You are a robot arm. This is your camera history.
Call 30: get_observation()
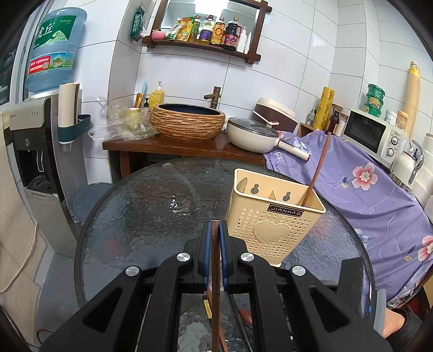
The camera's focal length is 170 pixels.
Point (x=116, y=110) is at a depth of 62 cm.
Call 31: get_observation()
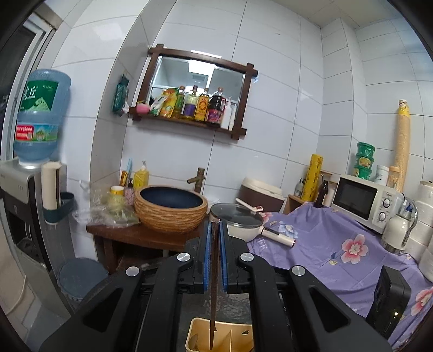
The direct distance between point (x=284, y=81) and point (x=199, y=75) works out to 67 cm.
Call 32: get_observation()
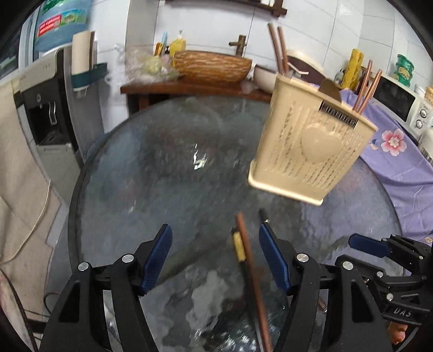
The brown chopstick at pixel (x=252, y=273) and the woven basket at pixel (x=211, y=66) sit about 70 cm from each other.
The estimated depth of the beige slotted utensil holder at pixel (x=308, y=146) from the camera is 17 cm.
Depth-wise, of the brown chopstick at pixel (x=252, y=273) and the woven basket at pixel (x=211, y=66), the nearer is the brown chopstick.
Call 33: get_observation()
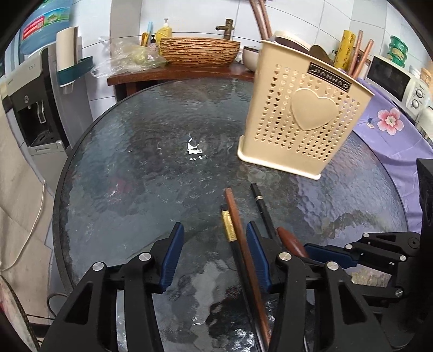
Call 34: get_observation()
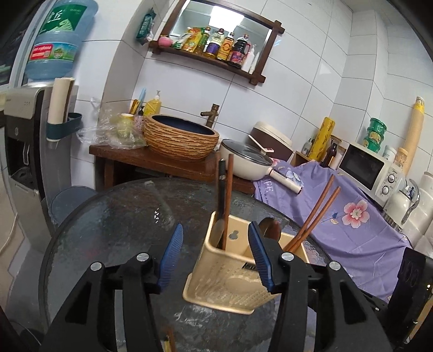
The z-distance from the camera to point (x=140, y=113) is 84 cm.
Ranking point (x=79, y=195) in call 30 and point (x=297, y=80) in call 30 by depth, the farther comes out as point (x=297, y=80) in call 30.
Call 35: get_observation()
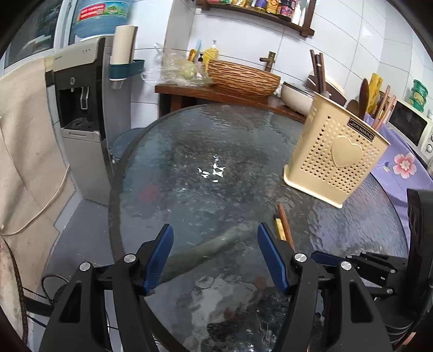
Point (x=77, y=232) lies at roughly 71 cm from the camera.
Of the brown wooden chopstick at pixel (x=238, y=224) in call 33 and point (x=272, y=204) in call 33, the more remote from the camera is point (x=272, y=204) in call 33.
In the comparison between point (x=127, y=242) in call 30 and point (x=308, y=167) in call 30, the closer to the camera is point (x=127, y=242) in call 30.
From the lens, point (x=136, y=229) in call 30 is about 30 cm away.
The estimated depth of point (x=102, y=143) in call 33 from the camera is 22 cm.
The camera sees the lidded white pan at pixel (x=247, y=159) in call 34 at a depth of 72 cm.
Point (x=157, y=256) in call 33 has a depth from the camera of 8 cm.
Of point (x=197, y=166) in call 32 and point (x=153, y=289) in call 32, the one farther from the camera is point (x=197, y=166) in call 32.
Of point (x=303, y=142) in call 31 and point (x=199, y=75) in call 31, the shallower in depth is point (x=199, y=75) in call 31.
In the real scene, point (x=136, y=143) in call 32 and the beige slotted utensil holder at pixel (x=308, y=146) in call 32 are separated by 28 cm, point to point.
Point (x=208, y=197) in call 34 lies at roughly 56 cm from the camera.
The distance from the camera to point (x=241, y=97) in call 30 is 105 cm.
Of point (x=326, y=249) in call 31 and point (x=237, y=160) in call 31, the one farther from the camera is point (x=237, y=160) in call 31.
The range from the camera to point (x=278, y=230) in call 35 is 19 cm.
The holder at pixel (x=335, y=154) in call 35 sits 20 cm from the camera.
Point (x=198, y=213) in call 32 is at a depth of 20 cm.
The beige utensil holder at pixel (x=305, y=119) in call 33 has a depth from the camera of 16 cm.
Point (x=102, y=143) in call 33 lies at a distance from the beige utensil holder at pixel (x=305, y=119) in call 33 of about 29 cm.
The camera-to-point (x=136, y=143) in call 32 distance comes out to 28 cm.
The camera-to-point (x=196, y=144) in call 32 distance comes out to 30 cm.
